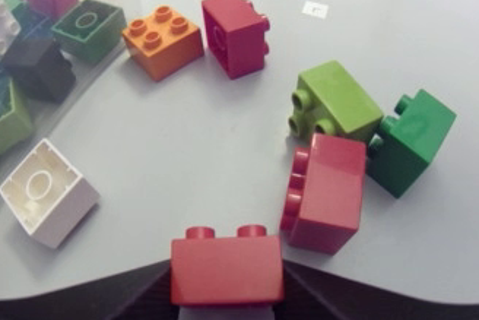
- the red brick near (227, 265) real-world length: 3.2 cm
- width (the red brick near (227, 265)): 1.9 cm
